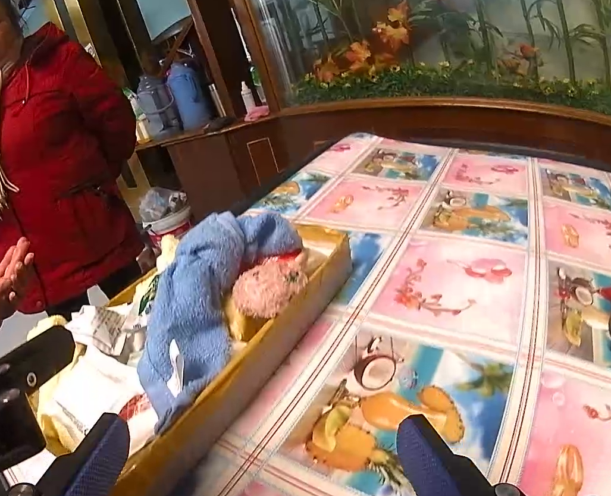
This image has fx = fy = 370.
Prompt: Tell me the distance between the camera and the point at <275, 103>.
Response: Approx. 1526 mm

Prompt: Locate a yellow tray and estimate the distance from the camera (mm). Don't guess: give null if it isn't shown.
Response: <287, 322>, 257 mm

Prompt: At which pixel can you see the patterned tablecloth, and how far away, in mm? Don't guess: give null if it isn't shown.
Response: <460, 286>, 308 mm

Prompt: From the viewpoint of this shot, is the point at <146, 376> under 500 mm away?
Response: Yes

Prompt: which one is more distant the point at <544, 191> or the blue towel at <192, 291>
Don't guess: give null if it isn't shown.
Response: The point at <544, 191>

